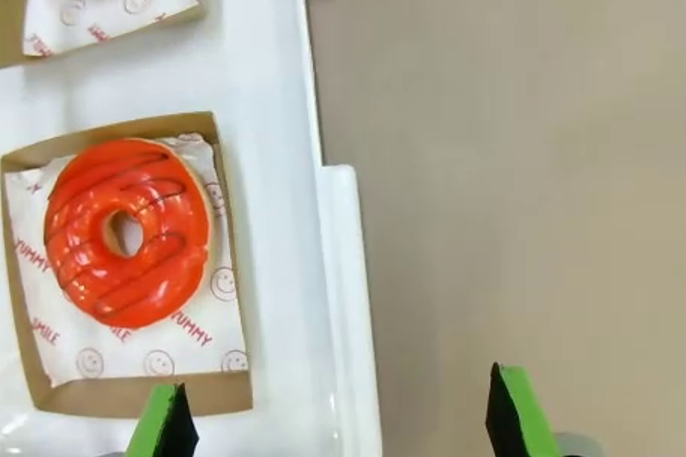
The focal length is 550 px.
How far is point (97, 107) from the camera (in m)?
0.29
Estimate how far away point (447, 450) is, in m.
0.27
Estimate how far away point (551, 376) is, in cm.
25.9
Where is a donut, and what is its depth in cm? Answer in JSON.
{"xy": [133, 178], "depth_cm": 24.7}
